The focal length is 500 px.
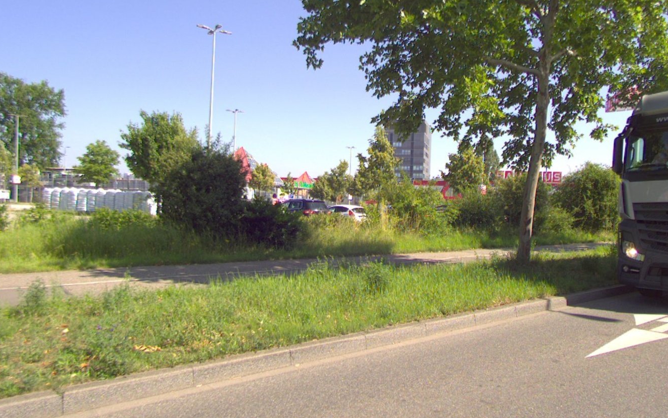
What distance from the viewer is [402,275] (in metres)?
8.33

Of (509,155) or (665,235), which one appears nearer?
(665,235)

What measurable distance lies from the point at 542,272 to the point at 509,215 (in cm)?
1356

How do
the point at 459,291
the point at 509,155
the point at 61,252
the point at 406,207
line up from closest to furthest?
the point at 459,291 < the point at 61,252 < the point at 509,155 < the point at 406,207

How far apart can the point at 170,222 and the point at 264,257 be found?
2.75m

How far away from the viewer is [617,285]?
9.57 meters

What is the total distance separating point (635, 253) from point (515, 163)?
5238 millimetres

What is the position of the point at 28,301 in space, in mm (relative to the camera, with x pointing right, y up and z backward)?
(-3869, -1135, -6392)

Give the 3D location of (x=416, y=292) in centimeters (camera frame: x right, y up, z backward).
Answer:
(124, -120, -744)

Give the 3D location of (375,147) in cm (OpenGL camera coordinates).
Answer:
(242, 343, -2917)

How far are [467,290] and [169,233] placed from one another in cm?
897

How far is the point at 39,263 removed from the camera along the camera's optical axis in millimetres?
10922

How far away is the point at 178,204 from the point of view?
576 inches

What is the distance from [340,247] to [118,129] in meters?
23.4

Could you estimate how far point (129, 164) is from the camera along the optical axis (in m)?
33.7

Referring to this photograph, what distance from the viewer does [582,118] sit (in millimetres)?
12365

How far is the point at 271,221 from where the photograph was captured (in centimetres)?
1530

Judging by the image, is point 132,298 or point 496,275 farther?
point 496,275

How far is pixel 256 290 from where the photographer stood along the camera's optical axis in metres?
7.43

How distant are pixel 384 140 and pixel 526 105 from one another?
15826mm

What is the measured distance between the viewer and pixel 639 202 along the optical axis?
28.4ft

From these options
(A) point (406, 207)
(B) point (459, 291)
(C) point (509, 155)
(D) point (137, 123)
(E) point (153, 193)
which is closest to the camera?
(B) point (459, 291)

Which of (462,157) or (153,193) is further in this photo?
(462,157)
